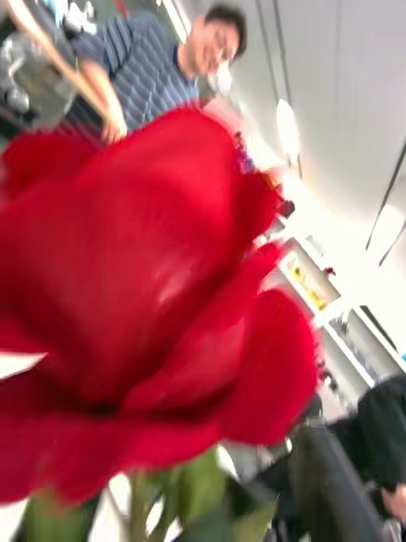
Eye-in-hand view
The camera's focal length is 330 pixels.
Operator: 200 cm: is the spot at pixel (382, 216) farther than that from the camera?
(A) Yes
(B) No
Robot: (A)
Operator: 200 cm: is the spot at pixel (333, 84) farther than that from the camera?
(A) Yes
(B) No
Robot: (A)
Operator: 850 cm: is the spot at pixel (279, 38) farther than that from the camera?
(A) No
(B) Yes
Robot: (A)
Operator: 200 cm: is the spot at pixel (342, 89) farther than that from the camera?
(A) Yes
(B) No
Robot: (A)
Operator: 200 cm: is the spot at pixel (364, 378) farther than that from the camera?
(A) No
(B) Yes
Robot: (B)
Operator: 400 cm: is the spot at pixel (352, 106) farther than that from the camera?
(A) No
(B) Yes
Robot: (A)
